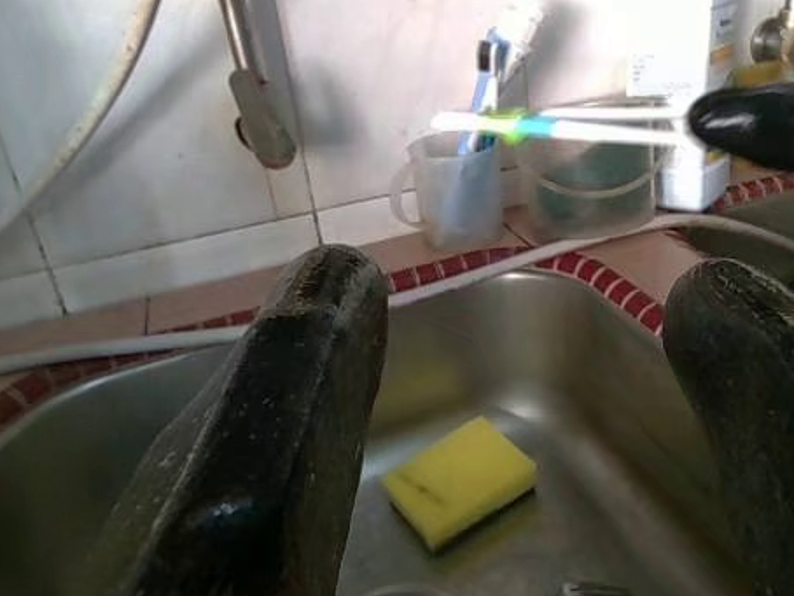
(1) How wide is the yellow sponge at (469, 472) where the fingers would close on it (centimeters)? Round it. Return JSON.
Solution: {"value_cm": 6}
